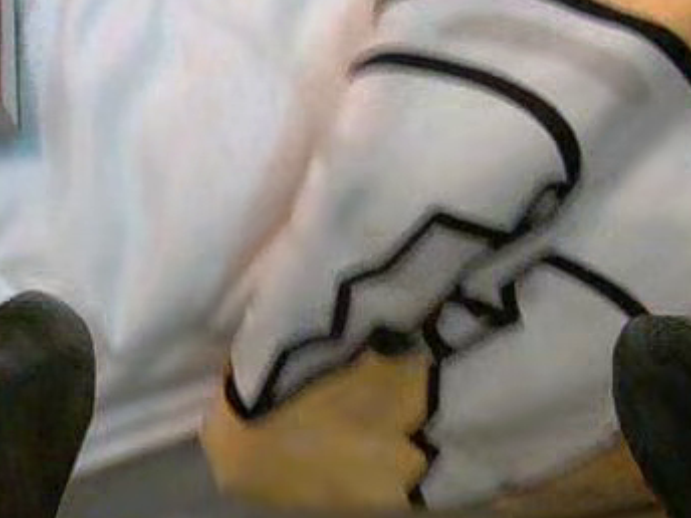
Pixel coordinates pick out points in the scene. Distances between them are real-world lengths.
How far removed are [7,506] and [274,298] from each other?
176mm

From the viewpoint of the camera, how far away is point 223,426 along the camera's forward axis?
26.5cm

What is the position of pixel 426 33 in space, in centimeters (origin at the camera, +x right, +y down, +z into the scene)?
(2.3, -6.4, 23.5)

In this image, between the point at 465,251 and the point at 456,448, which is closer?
the point at 465,251

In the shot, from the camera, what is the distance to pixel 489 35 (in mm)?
235

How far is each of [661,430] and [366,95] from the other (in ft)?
0.511

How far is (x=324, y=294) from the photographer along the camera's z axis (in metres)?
0.247

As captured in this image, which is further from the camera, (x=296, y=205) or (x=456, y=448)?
(x=456, y=448)

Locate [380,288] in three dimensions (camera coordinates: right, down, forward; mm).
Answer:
(10, 9, 250)

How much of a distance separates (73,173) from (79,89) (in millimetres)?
28

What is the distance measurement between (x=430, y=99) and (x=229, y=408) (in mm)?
115

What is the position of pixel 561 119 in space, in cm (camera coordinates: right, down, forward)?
(6.2, -4.0, 24.1)

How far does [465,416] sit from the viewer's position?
291 mm

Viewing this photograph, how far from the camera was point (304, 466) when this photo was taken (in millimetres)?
279

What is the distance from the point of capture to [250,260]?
0.843ft

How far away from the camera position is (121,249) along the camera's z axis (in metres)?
0.255

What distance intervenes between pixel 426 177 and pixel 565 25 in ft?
0.193

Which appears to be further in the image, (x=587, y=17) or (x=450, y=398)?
(x=450, y=398)

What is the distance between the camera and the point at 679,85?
0.816 feet

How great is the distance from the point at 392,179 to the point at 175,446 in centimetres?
13.0

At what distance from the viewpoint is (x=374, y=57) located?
0.236 meters
